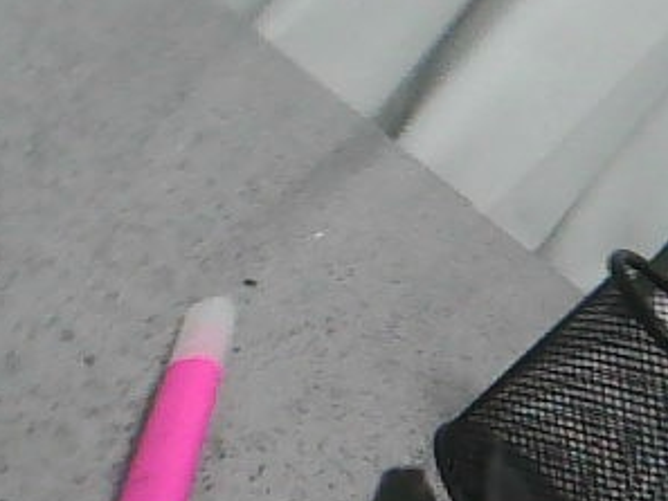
What depth would a depth sensor at the camera report for the surface at <408, 463>? (Unit: centimetres) Number only. -> 38
What depth would a depth sensor at the camera report for the surface at <32, 43>? (Unit: centimetres) Number only. -> 42
What depth would a depth sensor at the camera report for the surface at <43, 272>? (Unit: centimetres) Number only. -> 32
What depth would a depth sensor at the camera report for the surface at <122, 463>? (Unit: centimetres) Number only. -> 28
What depth would a depth sensor at the camera report for the surface at <291, 41>? (Unit: centimetres) Number only. -> 64
What depth would a depth sensor at the camera report for the surface at <307, 281>? (Unit: centimetres) Number only. -> 44
What's the distance from my viewpoint to the surface at <621, 3>? (Unit: centimetres) Number only. -> 64
